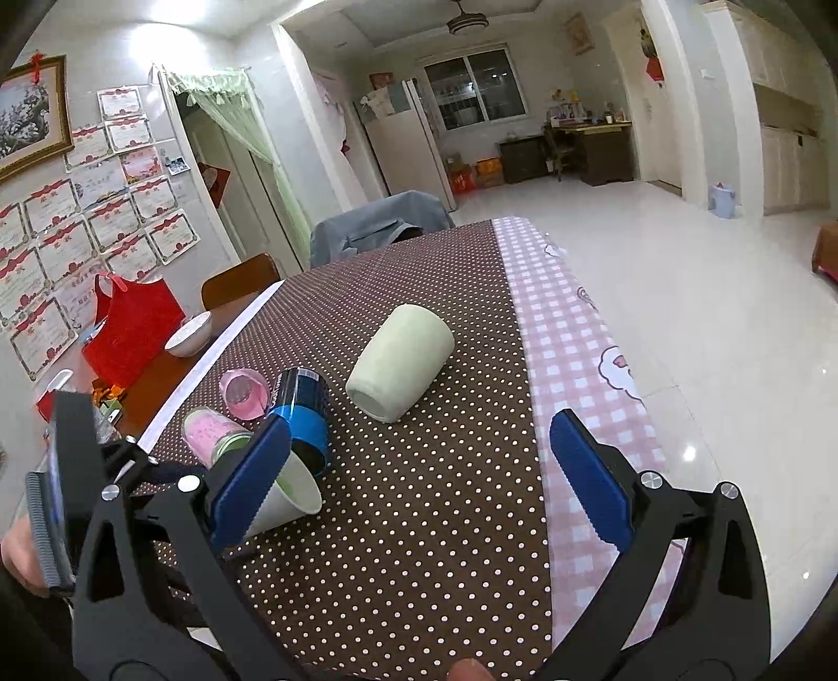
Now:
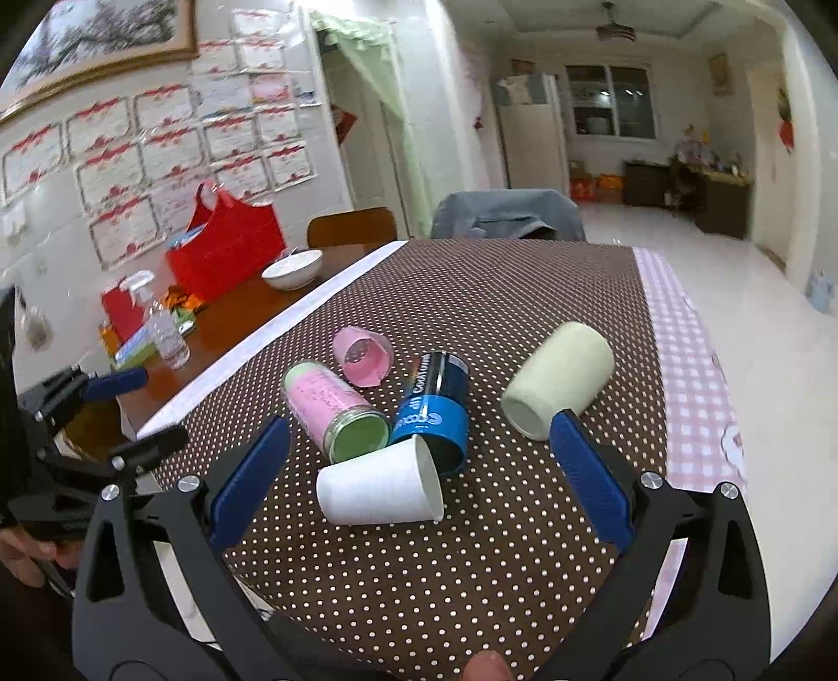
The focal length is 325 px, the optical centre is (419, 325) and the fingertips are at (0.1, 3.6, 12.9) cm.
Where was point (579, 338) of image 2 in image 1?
[408, 318]
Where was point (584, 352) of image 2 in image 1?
[415, 330]
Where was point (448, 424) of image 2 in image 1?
[300, 427]
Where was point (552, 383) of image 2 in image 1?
[387, 366]
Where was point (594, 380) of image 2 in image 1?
[428, 352]
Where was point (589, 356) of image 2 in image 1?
[421, 332]
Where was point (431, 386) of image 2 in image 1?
[285, 399]
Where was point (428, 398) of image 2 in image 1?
[280, 409]
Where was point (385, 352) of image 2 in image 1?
[260, 383]
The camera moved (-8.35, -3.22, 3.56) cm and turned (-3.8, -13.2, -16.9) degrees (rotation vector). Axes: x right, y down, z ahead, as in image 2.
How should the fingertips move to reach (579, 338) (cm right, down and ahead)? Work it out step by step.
Same point in image 1: (408, 318)
Lens distortion: too large to triangulate
Depth by eye ≈ 26.8 cm
Right of the camera ≈ 14.4 cm
Down from the camera ≈ 1.1 cm
From the fingertips = (right, down, depth) − fingertips = (14.4, 1.1, 26.8) − (0.1, 3.6, 12.9) = (14.3, -2.5, 13.9) cm
Between the fingers? no
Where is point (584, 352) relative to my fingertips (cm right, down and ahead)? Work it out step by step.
Same point in image 1: (415, 330)
Lens distortion: too large to triangulate
Depth by eye ≈ 25.8 cm
Right of the camera ≈ 14.4 cm
Down from the camera ≈ 2.3 cm
From the fingertips = (right, down, depth) − fingertips = (14.4, 2.3, 25.8) − (0.1, 3.6, 12.9) = (14.3, -1.3, 12.9) cm
Between the fingers? no
